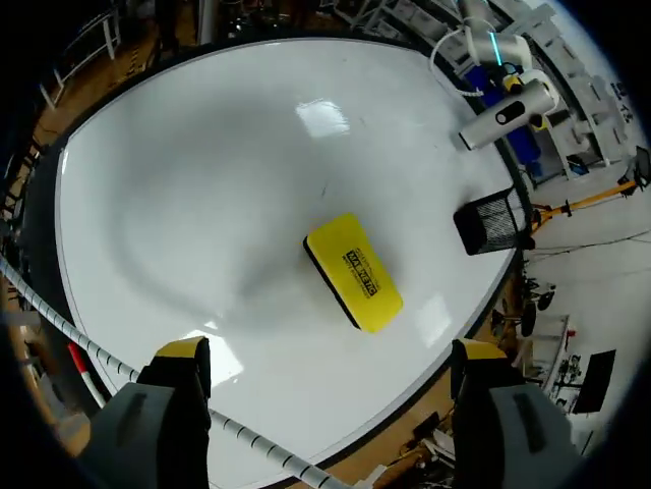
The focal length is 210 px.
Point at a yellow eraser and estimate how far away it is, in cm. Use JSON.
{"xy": [340, 250], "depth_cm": 19.0}
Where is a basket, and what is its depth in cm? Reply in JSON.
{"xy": [491, 223], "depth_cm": 23.1}
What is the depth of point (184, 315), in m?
0.15
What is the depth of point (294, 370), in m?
0.18
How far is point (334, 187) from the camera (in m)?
0.22
